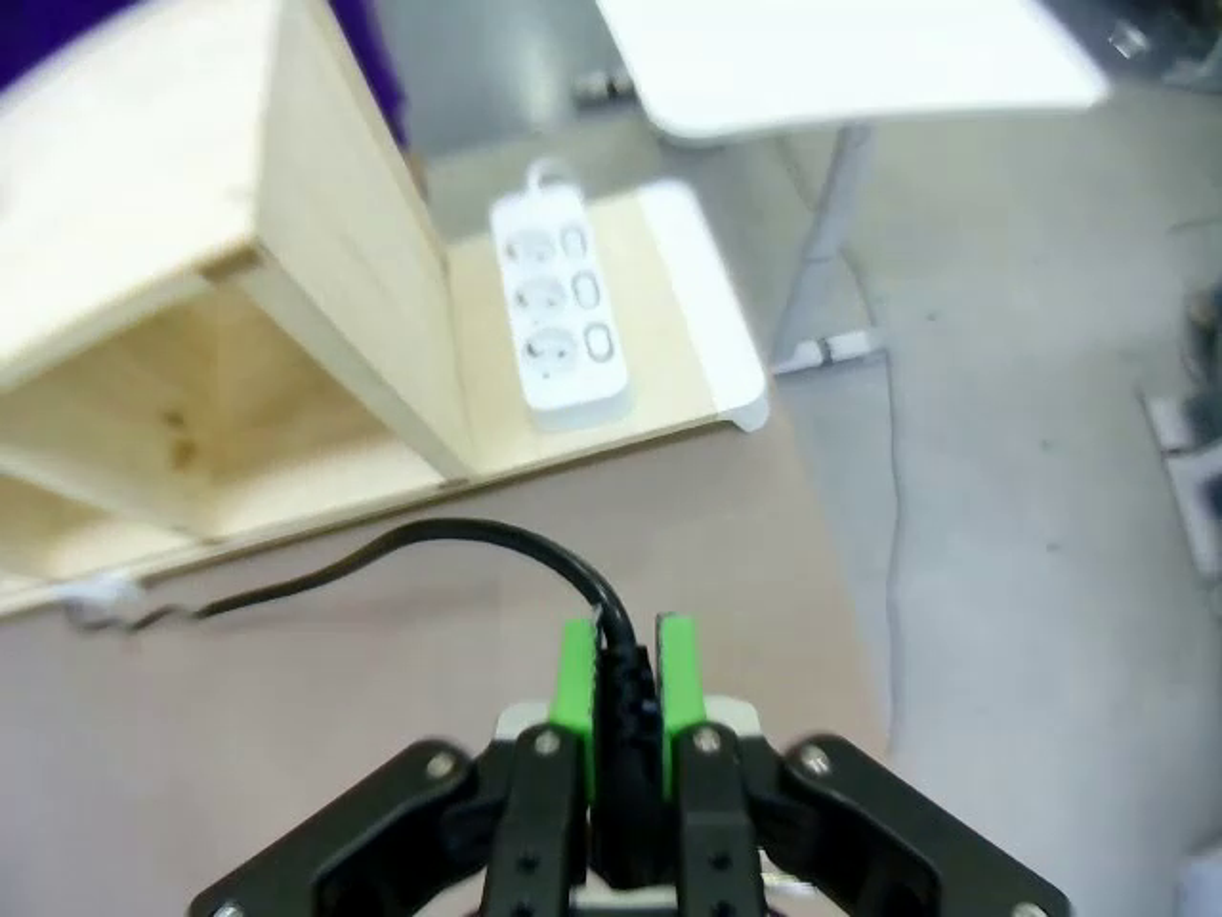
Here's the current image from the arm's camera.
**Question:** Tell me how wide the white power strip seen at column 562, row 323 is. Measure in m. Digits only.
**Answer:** 0.068

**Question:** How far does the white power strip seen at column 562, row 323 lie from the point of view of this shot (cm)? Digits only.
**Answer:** 44.4

